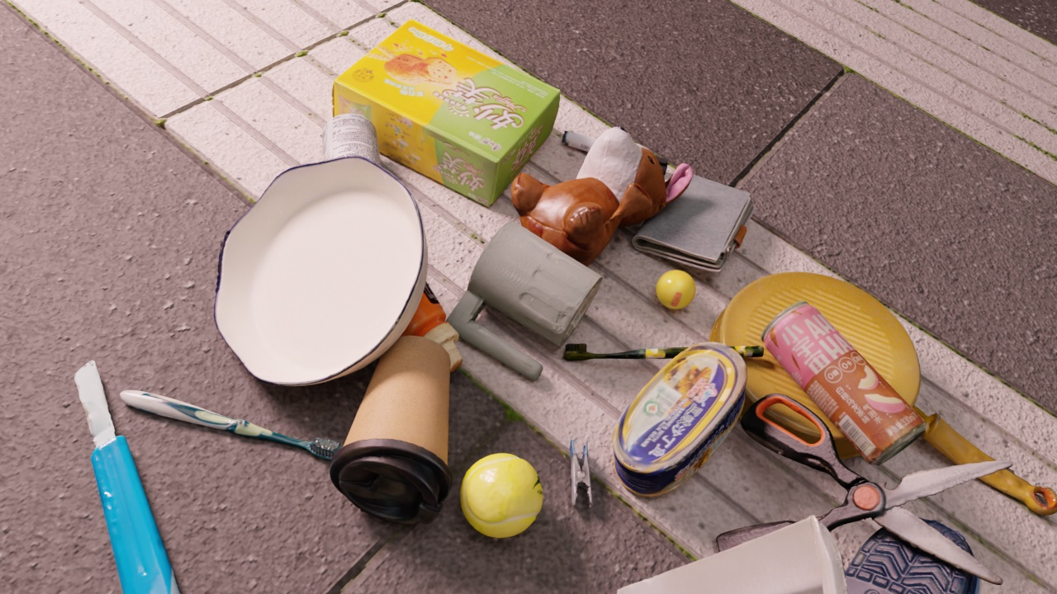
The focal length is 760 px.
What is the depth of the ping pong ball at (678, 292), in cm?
77.5
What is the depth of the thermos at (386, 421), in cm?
61.0
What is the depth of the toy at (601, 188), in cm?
79.6
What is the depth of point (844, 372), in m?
0.637
